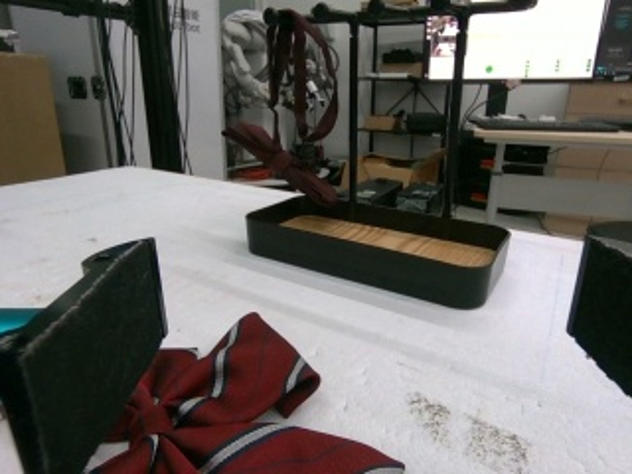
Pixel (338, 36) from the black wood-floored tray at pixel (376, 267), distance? 3.39 meters
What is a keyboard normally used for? typing on a computer
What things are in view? bow ties, a black stand with a tray, screens, a keyboard, shelves, boxes
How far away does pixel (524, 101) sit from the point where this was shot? 2.58 meters
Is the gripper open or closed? open
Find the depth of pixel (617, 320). 0.07 meters
